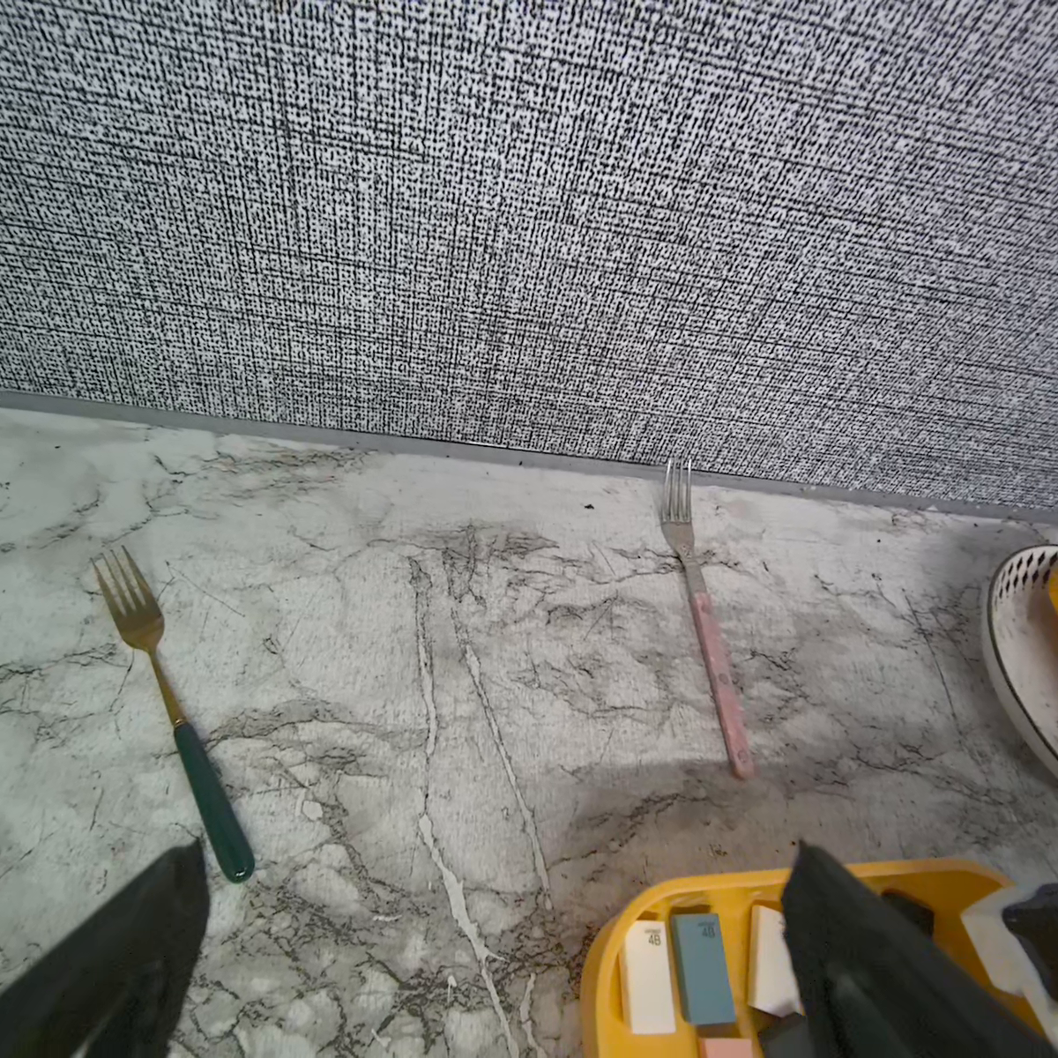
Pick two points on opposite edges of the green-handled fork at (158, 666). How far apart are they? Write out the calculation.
Physical size ≈ 19.6 cm
Edges: (110, 553), (248, 876)
Size in pixels = √((248 − 110)² + (876 − 553)²) = 351 px
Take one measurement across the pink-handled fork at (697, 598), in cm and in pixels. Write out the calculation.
Physical size ≈ 21.7 cm
Edges: (668, 461), (736, 776)
Size in pixels = √((736 − 668)² + (776 − 461)²) = 322 px
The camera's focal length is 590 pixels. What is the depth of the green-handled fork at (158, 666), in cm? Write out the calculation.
Depth = focal length × physical size / size in pixels = 590 × 19.6 / 351 = 32.9 cm
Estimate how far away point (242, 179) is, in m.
0.327
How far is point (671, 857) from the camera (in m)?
0.331
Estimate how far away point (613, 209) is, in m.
0.339
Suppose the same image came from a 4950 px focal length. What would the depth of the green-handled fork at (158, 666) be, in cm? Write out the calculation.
Depth = focal length × physical size / size in pixels = 4950 × 19.6 / 351 = 276.4 cm
